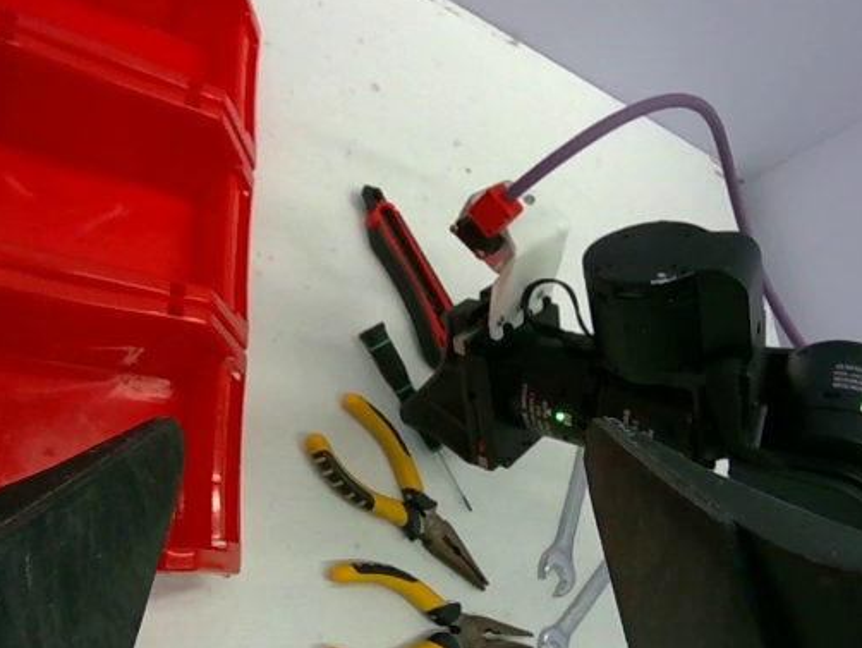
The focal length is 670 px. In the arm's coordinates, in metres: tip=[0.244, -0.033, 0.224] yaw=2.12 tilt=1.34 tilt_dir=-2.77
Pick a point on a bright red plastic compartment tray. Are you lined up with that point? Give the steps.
Bright red plastic compartment tray: at (38, 157)
Spot straight below the gripper: (107, 541)
Offset right in the image ≈ -0.070 m
Offset up in the image ≈ 0.199 m
Image right, in the arm's axes = (cos(yaw), sin(yaw)) = (cos(2.12), sin(2.12)) = (-0.522, 0.853)
Image up, in the arm's axes = (-sin(yaw), cos(yaw)) = (-0.853, -0.522)
Move = offset right * image right + offset up * image up = -0.070 * (-0.522, 0.853) + 0.199 * (-0.853, -0.522) = (-0.133, -0.164) m
Goal = tip + move = (0.244, -0.033) + (-0.133, -0.164) = (0.111, -0.197) m
Length of the move = sqrt((-0.133)^2 + (-0.164)^2) = 0.211 m
Lined up (within 0.02 m)? 0.211 >= 0.02, so no
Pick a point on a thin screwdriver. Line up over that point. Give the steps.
Thin screwdriver: at (378, 342)
Spot straight below the gripper: (107, 541)
Offset right in the image ≈ 0.148 m
Offset up in the image ≈ 0.140 m
Image right, in the arm's axes = (cos(yaw), sin(yaw)) = (cos(2.12), sin(2.12)) = (-0.522, 0.853)
Image up, in the arm's axes = (-sin(yaw), cos(yaw)) = (-0.853, -0.522)
Move = offset right * image right + offset up * image up = 0.148 * (-0.522, 0.853) + 0.140 * (-0.853, -0.522) = (-0.197, 0.053) m
Goal = tip + move = (0.244, -0.033) + (-0.197, 0.053) = (0.047, 0.020) m
Length of the move = sqrt((-0.197)^2 + 0.053^2) = 0.204 m
Lined up already (within 0.02 m)? 0.204 >= 0.02, so no
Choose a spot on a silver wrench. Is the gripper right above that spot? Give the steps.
Silver wrench: at (553, 638)
Spot straight below the gripper: (107, 541)
Offset right in the image ≈ 0.312 m
Offset up in the image ≈ -0.046 m
Image right, in the arm's axes = (cos(yaw), sin(yaw)) = (cos(2.12), sin(2.12)) = (-0.522, 0.853)
Image up, in the arm's axes = (-sin(yaw), cos(yaw)) = (-0.853, -0.522)
Move = offset right * image right + offset up * image up = 0.312 * (-0.522, 0.853) + (-0.046) * (-0.853, -0.522) = (-0.124, 0.290) m
Goal = tip + move = (0.244, -0.033) + (-0.124, 0.290) = (0.120, 0.257) m
Length of the move = sqrt((-0.124)^2 + 0.290^2) = 0.315 m
Lined up (within 0.02 m)? 0.315 >= 0.02, so no
